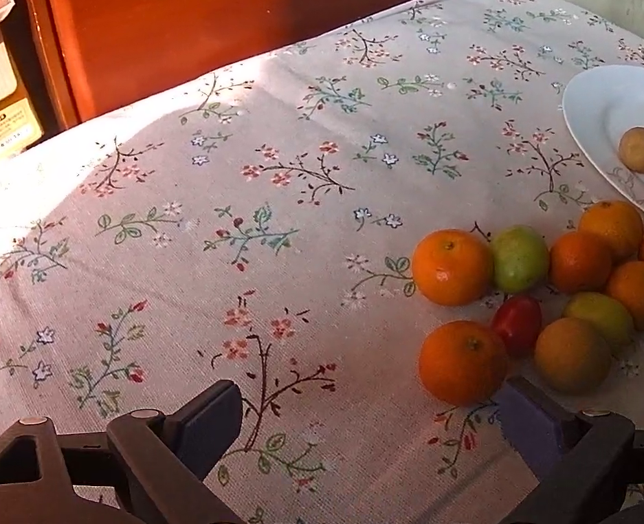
### How far is it from the point at (17, 470) over to the tangerine near (461, 363)?
a: 5 inches b: 3 inches
a

### Could you estimate how far the point at (489, 386) is from the camera?
a: 2 inches b: 7 inches c: 1 inch d: 3 inches
b

### So how far is the point at (533, 237) from the point at (547, 285)?
a: 4 inches b: 1 inch c: 8 inches d: 2 inches
b

### The tangerine near (461, 363) — depth?
a: 4 inches b: 10 inches c: 7 inches
c

